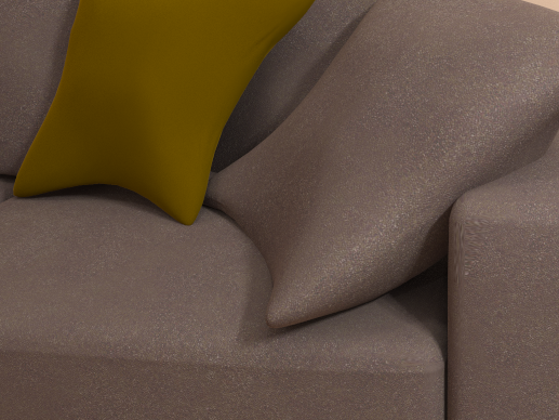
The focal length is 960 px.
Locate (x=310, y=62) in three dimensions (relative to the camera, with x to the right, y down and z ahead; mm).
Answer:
(65, -304, 1968)

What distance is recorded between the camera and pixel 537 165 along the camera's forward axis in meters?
1.43

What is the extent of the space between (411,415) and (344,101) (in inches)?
19.7

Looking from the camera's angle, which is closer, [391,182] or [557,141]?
[391,182]

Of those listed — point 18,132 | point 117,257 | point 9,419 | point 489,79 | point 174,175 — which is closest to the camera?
point 489,79

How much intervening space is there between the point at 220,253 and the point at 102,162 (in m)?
0.41

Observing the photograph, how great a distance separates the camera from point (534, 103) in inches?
50.9

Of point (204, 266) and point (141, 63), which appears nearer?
point (204, 266)

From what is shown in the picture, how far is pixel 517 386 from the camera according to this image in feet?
4.34

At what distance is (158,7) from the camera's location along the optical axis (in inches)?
74.0

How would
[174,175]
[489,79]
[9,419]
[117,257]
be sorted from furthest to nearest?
[174,175] > [117,257] > [9,419] > [489,79]

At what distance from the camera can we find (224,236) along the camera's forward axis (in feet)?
5.69

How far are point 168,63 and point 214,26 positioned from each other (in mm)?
112

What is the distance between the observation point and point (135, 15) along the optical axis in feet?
6.22

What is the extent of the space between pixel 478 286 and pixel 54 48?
1.27m

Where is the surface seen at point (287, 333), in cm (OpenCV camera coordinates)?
(1, 18, 142)

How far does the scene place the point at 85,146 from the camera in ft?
6.42

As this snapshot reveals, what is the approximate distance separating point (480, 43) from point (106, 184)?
106 centimetres

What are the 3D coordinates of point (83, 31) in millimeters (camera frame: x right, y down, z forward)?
(-398, -364, 1994)

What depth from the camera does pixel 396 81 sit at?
144 cm

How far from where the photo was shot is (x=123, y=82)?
1850mm

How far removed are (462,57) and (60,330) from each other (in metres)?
0.73
